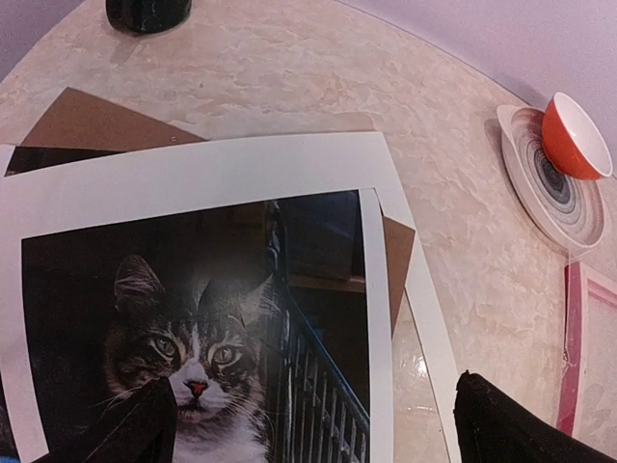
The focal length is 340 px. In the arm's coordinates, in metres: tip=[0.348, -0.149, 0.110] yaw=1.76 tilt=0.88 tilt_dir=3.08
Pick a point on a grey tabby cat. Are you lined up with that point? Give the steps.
Grey tabby cat: pixel (202, 346)
Where the gripper would land if it went straight down: (264, 383)
Gap right in the picture ≈ -0.036 m
Gap up in the picture ≈ 0.020 m
Picture right, in the arm's axes = (cos(yaw), sin(yaw)) = (cos(1.76), sin(1.76)) = (-0.188, 0.982)
Picture up, in the arm's axes = (-sin(yaw), cos(yaw)) = (-0.982, -0.188)
Move = gap right * picture right + gap up * picture up = -0.036 * (-0.188, 0.982) + 0.020 * (-0.982, -0.188) = (-0.013, -0.039) m
Goal = tip + move = (0.348, -0.149) + (-0.013, -0.039) = (0.335, -0.188) m
Length of the move = sqrt((-0.013)^2 + (-0.039)^2) = 0.041 m
Lined up (within 0.02 m)? 0.041 >= 0.02, so no
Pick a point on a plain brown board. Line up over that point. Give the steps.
Plain brown board: pixel (82, 121)
Where the gripper would land if it went straight down: (264, 383)
Gap right in the picture ≈ -0.148 m
Gap up in the picture ≈ 0.170 m
Picture right, in the arm's axes = (cos(yaw), sin(yaw)) = (cos(1.76), sin(1.76)) = (-0.188, 0.982)
Picture up, in the arm's axes = (-sin(yaw), cos(yaw)) = (-0.982, -0.188)
Move = gap right * picture right + gap up * picture up = -0.148 * (-0.188, 0.982) + 0.170 * (-0.982, -0.188) = (-0.139, -0.177) m
Goal = tip + move = (0.348, -0.149) + (-0.139, -0.177) = (0.209, -0.326) m
Length of the move = sqrt((-0.139)^2 + (-0.177)^2) = 0.225 m
Lined up to begin with (within 0.02 m)? 0.225 >= 0.02, so no
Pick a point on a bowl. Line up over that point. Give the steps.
Bowl: pixel (575, 147)
Where the gripper would land if it went straight down: (264, 383)
Gap right in the picture ≈ 0.299 m
Gap up in the picture ≈ 0.192 m
Picture right, in the arm's axes = (cos(yaw), sin(yaw)) = (cos(1.76), sin(1.76)) = (-0.188, 0.982)
Picture up, in the arm's axes = (-sin(yaw), cos(yaw)) = (-0.982, -0.188)
Move = gap right * picture right + gap up * picture up = 0.299 * (-0.188, 0.982) + 0.192 * (-0.982, -0.188) = (-0.245, 0.258) m
Goal = tip + move = (0.348, -0.149) + (-0.245, 0.258) = (0.103, 0.109) m
Length of the move = sqrt((-0.245)^2 + 0.258^2) = 0.356 m
Lined up to begin with (within 0.02 m)? 0.356 >= 0.02, so no
